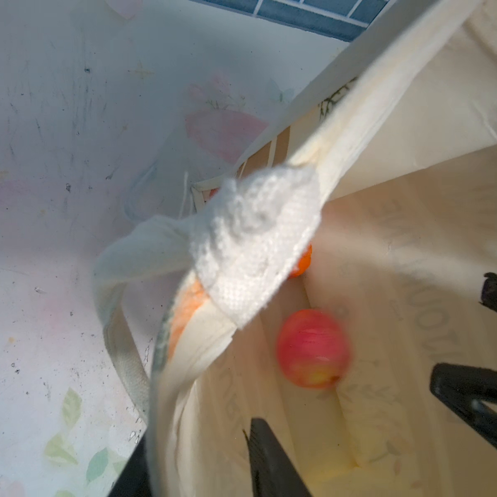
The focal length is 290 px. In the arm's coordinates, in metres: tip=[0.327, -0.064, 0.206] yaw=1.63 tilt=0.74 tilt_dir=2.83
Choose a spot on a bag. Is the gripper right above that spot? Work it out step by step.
Bag: at (460, 76)
Spot straight below the gripper: (144, 364)
Offset right in the image ≈ 0.083 m
Offset up in the image ≈ 0.113 m
Image right, in the arm's axes = (cos(yaw), sin(yaw)) = (cos(1.63), sin(1.63)) = (-0.059, 0.998)
Image up, in the arm's axes = (-sin(yaw), cos(yaw)) = (-0.998, -0.059)
Move = offset right × image right + offset up × image up = 0.083 × (-0.059, 0.998) + 0.113 × (-0.998, -0.059) = (-0.118, 0.076) m
Goal = tip + move = (0.327, -0.064) + (-0.118, 0.076) = (0.209, 0.012) m
Length of the move = √((-0.118)² + 0.076²) = 0.140 m
Lined up (within 0.02 m)? 0.140 ≥ 0.02, so no
